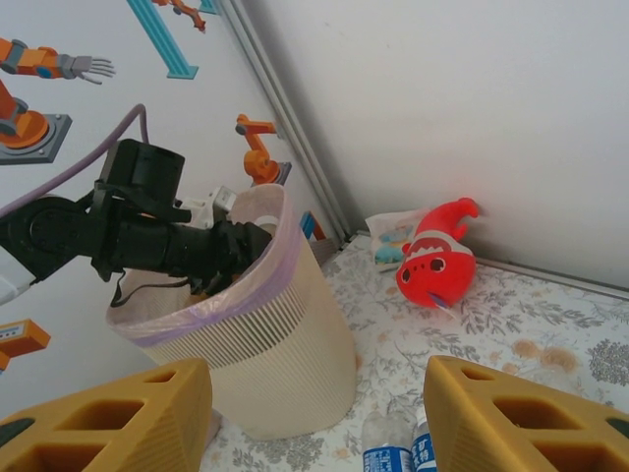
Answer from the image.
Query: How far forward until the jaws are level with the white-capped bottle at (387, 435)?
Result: 24.1 centimeters.
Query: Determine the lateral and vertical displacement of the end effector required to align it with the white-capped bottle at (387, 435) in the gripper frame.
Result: 8.6 centimeters right, then 35.0 centimeters down.
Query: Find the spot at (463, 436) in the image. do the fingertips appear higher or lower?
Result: Higher.
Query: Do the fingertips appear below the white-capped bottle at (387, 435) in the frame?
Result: No.
